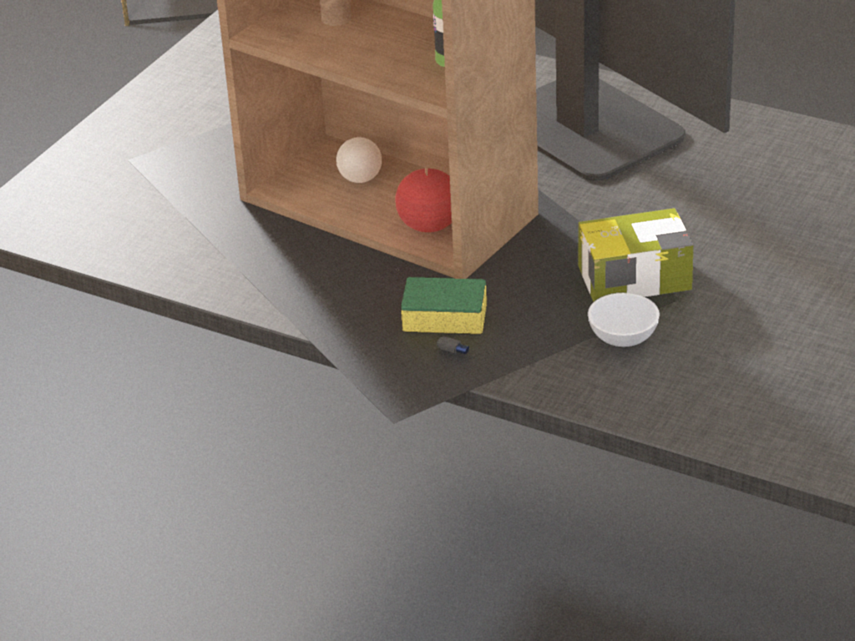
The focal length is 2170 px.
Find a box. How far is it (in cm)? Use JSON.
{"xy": [635, 254], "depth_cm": 249.4}
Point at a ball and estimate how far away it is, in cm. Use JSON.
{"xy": [359, 159], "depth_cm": 269.5}
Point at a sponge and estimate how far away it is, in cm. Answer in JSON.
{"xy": [444, 305], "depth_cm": 247.5}
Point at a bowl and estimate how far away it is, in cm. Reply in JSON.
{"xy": [623, 319], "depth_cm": 248.9}
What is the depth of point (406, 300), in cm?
248.8
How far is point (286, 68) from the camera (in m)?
2.710
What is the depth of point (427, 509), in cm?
319.1
